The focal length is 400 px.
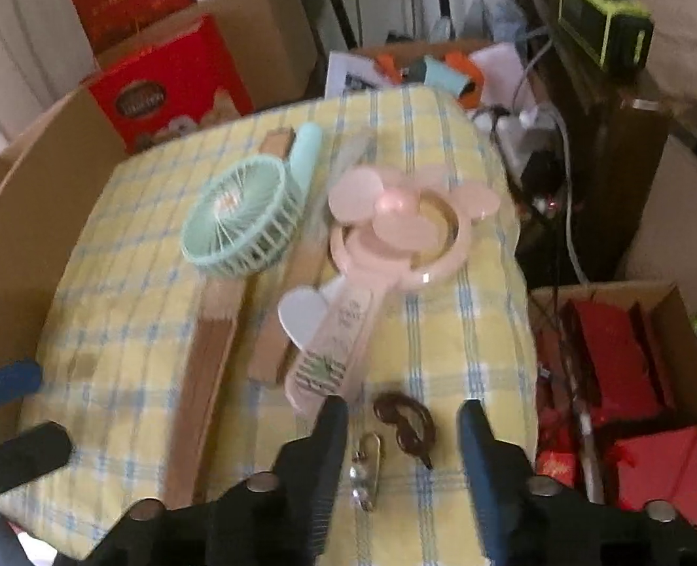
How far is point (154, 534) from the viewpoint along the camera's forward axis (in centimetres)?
6.1

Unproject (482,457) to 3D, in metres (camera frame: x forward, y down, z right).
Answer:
(0.089, 0.043, 0.032)

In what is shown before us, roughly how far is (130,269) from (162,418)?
14.6cm

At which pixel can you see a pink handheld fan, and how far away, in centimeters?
(373, 256), 22.5 centimeters

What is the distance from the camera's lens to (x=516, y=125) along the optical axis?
0.529 m

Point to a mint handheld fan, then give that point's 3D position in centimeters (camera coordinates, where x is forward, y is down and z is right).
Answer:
(245, 213), at (22.8, -4.1, -6.1)

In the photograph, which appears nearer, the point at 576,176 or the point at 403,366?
the point at 403,366

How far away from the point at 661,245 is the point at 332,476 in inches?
19.76

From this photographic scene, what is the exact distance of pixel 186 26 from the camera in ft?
1.817

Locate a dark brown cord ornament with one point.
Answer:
[406, 423]

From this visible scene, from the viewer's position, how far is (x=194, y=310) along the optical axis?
0.260 meters

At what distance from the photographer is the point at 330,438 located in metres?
0.097

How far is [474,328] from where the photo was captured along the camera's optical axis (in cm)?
20.2

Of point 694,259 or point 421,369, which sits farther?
point 694,259

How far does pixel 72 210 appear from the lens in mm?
357

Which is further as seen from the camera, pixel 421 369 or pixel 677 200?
pixel 677 200

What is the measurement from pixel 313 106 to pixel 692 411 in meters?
0.535

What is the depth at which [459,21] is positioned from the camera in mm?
898

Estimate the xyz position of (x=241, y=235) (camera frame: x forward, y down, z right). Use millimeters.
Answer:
(218, -26, -60)

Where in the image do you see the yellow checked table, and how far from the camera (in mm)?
(451, 328), 205 mm

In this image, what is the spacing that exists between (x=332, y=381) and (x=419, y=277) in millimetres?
73

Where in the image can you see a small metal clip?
(364, 475)
